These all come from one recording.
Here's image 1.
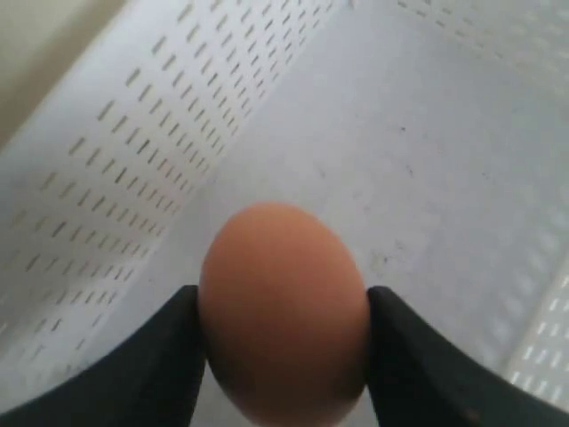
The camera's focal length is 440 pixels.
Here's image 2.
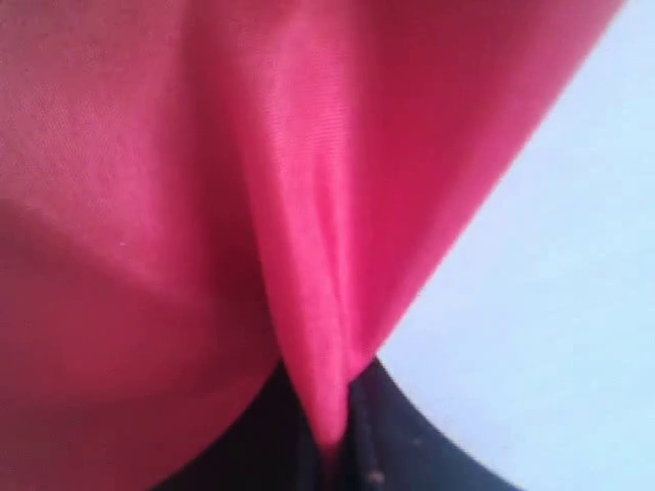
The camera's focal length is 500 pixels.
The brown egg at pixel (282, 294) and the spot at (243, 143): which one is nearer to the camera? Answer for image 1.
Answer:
brown egg at pixel (282, 294)
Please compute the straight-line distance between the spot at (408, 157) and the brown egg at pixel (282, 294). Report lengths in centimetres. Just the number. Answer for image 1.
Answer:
9.8
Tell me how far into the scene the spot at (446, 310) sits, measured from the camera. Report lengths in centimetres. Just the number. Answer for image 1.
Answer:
15.6
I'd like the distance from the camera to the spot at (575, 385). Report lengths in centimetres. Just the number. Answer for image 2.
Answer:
12.8
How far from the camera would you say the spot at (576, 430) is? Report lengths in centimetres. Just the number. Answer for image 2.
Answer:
13.2
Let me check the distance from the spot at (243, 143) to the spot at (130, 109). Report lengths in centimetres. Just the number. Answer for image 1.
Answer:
7.0
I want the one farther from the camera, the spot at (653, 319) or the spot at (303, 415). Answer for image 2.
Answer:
spot at (653, 319)
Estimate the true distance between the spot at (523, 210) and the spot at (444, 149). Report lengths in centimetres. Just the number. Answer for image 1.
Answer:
3.6
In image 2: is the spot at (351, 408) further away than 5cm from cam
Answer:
Yep.
